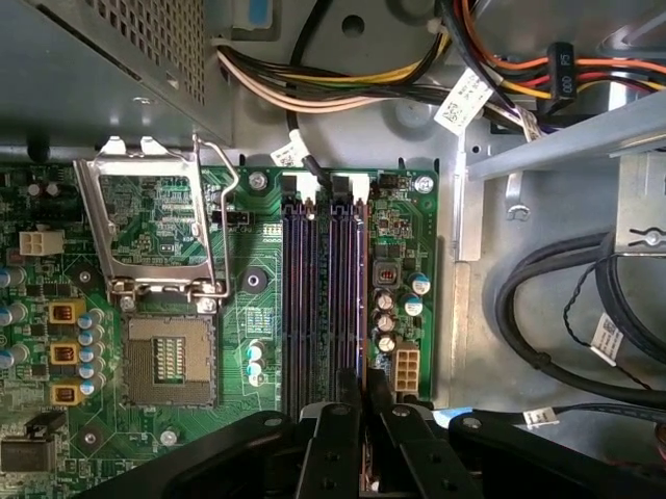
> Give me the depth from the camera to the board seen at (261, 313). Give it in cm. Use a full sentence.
The z-distance from the camera to the board seen at (261, 313) is 18.4 cm.
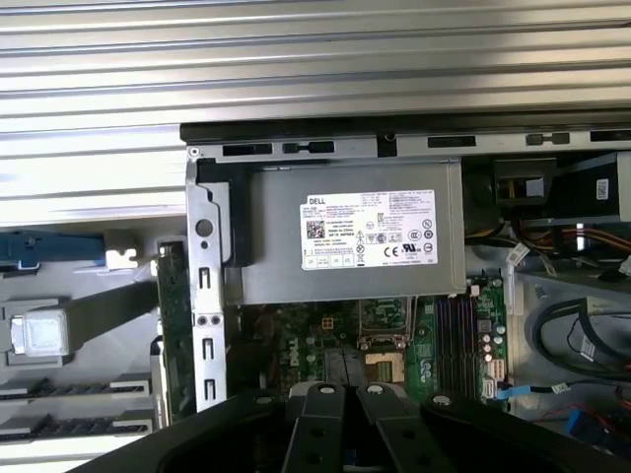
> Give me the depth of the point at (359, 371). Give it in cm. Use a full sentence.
The z-distance from the camera to the point at (359, 371) is 14.1 cm.
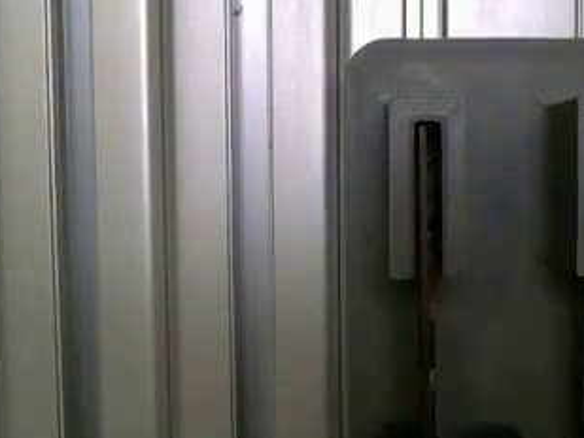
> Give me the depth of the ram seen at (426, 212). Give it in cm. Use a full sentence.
The z-distance from the camera to the ram seen at (426, 212) is 14.5 cm.
